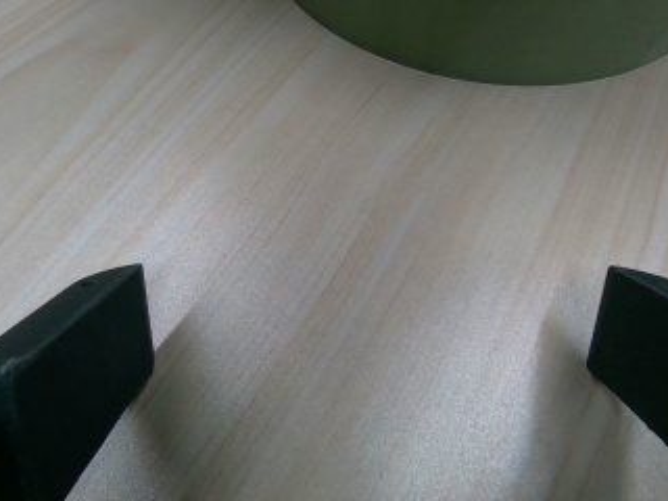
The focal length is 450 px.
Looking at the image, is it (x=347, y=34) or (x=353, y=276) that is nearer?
(x=353, y=276)

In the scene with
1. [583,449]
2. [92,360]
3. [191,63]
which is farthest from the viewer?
[191,63]

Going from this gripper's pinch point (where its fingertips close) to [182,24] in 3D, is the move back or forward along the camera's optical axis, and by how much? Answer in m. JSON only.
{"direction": "forward", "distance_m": 0.032}

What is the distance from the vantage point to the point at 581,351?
0.324ft

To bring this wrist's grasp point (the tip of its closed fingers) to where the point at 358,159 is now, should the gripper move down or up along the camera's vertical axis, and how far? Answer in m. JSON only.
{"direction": "up", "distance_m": 0.032}

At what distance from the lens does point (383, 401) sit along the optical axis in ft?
0.308

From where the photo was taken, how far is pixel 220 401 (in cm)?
9.3

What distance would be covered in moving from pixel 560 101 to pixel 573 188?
31mm

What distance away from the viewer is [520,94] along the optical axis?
0.436 ft

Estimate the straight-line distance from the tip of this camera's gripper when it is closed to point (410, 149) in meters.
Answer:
0.038

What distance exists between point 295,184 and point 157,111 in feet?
0.156

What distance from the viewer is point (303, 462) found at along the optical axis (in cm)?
8.9

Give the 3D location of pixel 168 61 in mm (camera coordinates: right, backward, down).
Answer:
(-51, -138, -58)

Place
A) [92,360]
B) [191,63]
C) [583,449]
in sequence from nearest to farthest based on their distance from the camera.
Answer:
[92,360] < [583,449] < [191,63]

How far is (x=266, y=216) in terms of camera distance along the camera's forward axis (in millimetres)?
114

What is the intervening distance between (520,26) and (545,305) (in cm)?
7.1

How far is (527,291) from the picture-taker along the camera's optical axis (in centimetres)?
10.5

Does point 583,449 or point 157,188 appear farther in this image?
point 157,188

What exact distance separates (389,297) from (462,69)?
0.073 meters

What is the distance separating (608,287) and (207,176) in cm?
9.4

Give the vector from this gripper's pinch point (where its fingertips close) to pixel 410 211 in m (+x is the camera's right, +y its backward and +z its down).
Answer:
(0.011, -0.001, -0.017)

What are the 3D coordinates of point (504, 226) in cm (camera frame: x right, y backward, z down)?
(4.2, -11.3, -0.6)

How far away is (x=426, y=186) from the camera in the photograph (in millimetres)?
118

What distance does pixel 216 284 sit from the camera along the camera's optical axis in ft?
0.345

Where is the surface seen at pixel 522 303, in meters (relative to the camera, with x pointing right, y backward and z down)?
(0.043, -0.104, 0.012)

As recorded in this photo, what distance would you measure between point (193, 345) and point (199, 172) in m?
0.047

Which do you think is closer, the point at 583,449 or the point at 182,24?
the point at 583,449
